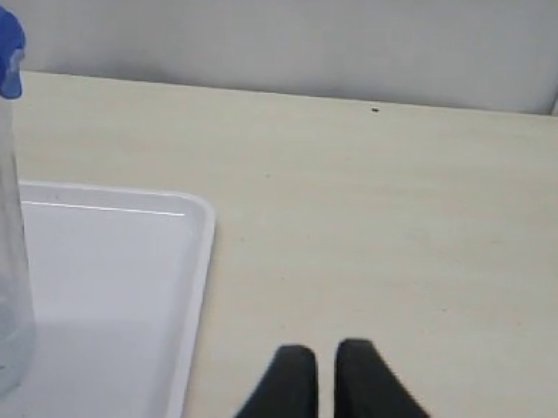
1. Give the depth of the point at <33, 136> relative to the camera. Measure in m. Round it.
0.58 m
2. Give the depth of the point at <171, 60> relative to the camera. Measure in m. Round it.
0.70 m
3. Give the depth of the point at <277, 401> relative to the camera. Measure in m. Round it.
0.09 m
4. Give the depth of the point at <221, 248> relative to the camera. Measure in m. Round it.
0.47 m
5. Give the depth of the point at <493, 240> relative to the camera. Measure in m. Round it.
0.51 m
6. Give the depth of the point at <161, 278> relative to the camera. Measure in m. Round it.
0.44 m
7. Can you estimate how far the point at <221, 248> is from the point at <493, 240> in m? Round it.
0.20 m
